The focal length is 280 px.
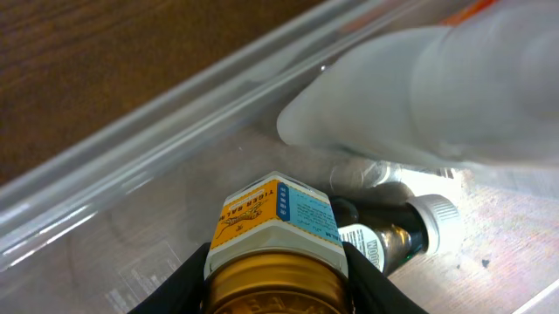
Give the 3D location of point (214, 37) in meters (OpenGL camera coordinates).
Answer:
(-0.035, 0.063, -0.148)

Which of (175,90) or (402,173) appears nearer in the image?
(175,90)

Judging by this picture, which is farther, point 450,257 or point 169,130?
point 450,257

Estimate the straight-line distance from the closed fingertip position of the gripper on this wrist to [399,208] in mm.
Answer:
77

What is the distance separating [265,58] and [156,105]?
62 millimetres

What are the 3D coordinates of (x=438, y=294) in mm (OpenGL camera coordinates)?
(102, -88, -182)

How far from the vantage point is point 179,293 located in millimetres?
63

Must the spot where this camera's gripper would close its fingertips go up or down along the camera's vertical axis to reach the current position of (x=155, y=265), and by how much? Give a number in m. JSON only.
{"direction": "down", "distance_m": 0.025}

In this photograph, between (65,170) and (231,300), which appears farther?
(65,170)

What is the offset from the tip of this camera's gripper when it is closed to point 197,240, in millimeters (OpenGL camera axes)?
(-45, -12, -61)

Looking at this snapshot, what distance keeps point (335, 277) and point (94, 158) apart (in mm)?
136

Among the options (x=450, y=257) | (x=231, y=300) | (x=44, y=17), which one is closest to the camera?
(x=231, y=300)

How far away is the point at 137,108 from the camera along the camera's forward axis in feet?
0.478

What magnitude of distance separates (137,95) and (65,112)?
0.036 m

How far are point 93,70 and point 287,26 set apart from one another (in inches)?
4.04

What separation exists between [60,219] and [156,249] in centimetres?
5.0

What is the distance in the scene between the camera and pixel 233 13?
0.149 meters

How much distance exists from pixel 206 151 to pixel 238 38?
6.2cm

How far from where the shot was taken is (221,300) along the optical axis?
2.43 inches

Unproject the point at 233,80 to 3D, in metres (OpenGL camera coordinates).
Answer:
(-0.025, 0.041, -0.152)

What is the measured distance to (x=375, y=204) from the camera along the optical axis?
0.470 ft

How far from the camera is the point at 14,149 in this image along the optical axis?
13.9 cm

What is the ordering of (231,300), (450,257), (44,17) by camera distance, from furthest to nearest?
(450,257), (44,17), (231,300)

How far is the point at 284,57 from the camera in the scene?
0.154 meters

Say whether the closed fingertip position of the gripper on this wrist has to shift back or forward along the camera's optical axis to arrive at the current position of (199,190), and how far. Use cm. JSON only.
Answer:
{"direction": "forward", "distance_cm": 5.9}

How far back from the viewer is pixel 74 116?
142mm

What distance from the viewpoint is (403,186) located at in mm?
171
